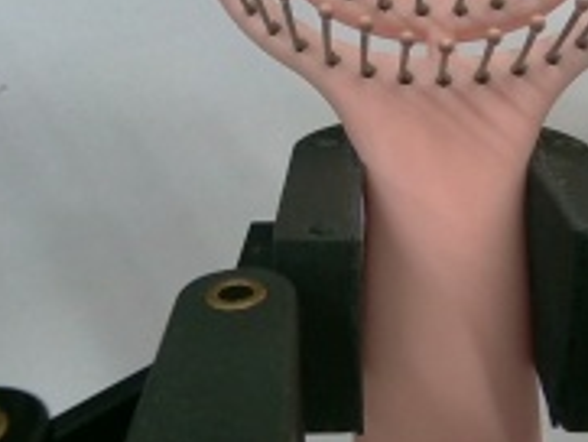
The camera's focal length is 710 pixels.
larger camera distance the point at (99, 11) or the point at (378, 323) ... point at (99, 11)
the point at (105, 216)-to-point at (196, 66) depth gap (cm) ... 6.5
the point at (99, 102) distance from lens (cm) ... 31.0
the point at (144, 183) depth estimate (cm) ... 27.1
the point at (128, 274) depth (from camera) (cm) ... 23.9
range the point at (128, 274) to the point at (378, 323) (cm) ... 16.3
